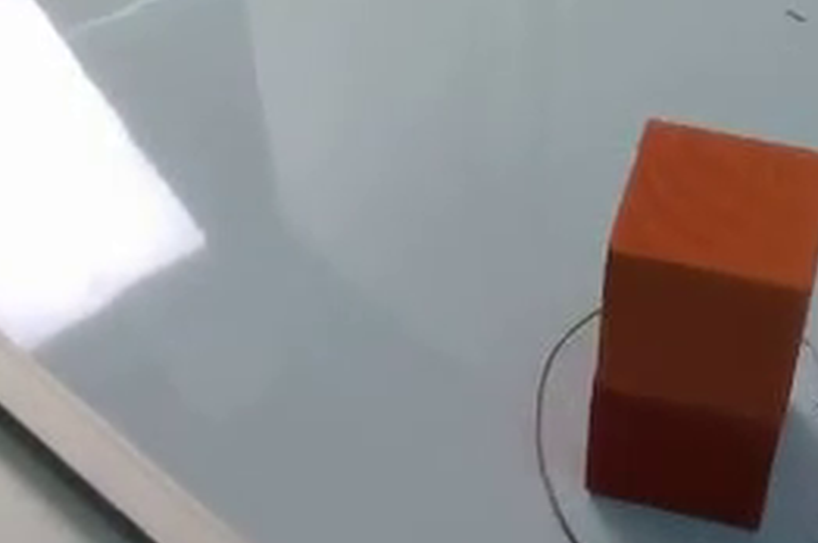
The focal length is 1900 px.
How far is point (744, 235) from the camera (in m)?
0.453
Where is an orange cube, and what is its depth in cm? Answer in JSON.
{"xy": [719, 257], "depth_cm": 44.8}
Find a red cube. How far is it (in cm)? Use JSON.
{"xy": [682, 444], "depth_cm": 49.4}
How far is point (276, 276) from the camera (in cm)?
58.1
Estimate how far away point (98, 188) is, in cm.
60.8
